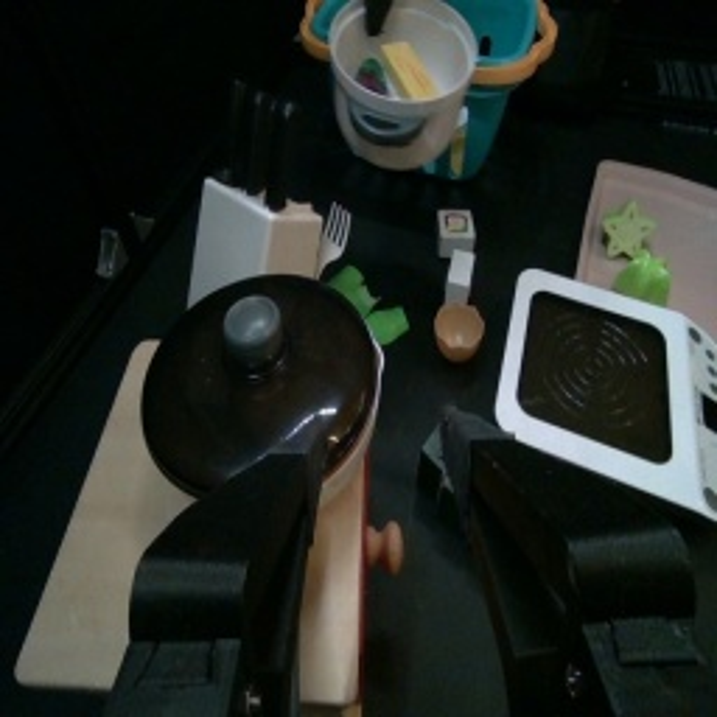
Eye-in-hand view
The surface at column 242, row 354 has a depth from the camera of 0.199 m.
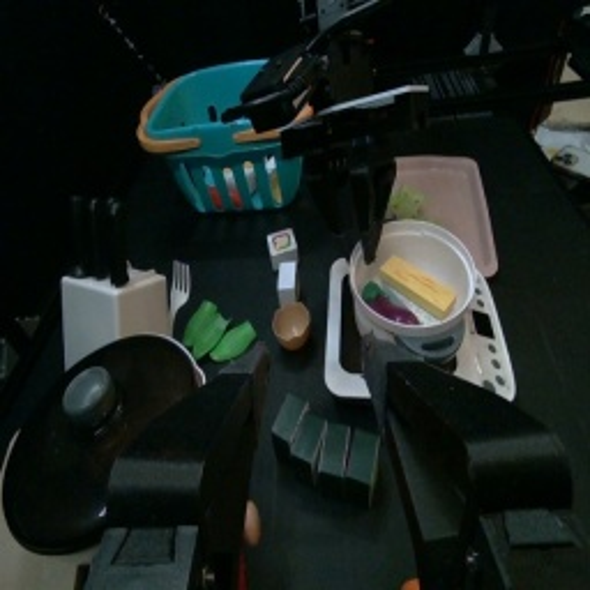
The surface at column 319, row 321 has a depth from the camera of 0.438 m.
